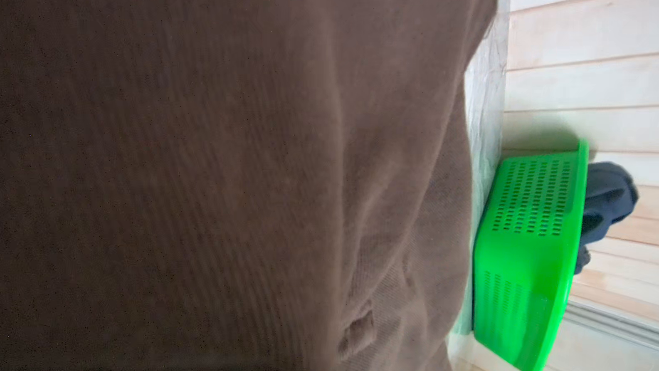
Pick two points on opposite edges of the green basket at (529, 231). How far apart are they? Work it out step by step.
Physical size ≈ 32.1 cm
Opposite edges: (506, 360), (543, 155)
Size in pixels = √((543 − 506)² + (360 − 155)²) = 208 px
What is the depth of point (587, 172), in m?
0.373
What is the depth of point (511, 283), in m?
0.361
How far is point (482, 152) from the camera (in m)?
0.342
